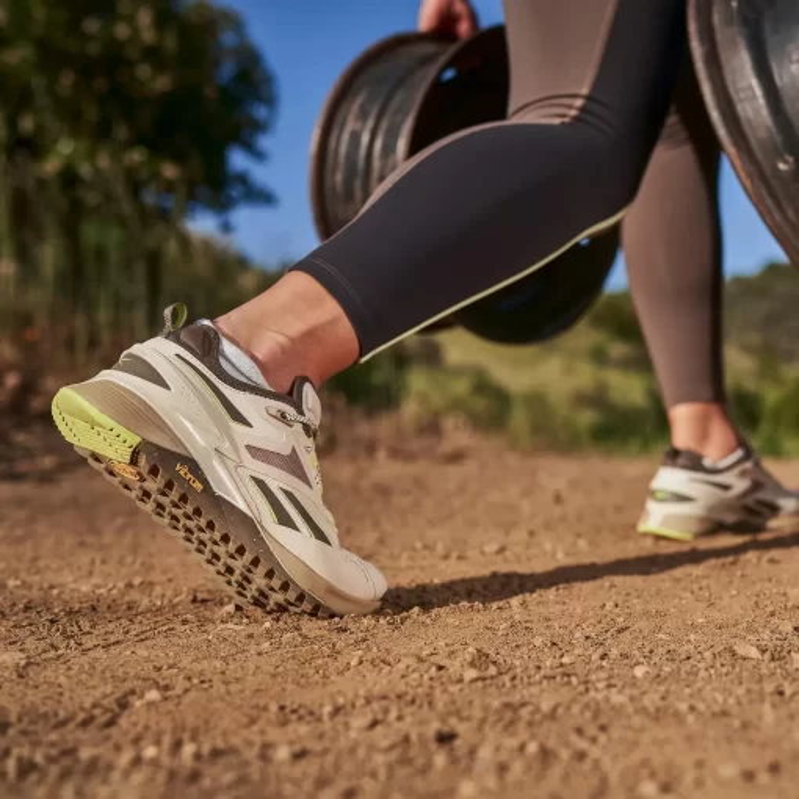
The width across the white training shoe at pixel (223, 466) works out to one hundred twenty millimetres.
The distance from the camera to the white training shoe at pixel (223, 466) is eight hundred fifty-six millimetres.
